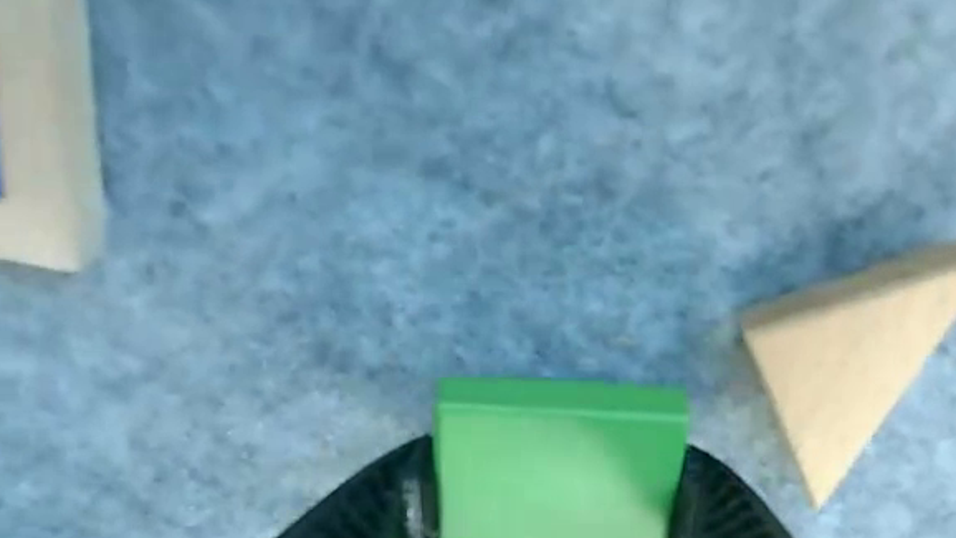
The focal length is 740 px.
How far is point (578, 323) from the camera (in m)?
0.118
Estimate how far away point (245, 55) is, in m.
0.102
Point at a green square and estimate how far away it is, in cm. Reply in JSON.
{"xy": [548, 457], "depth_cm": 10.7}
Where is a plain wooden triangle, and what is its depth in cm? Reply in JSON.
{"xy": [854, 365], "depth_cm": 10.9}
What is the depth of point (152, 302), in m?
0.120
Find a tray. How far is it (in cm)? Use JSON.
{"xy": [35, 176], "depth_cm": 10.5}
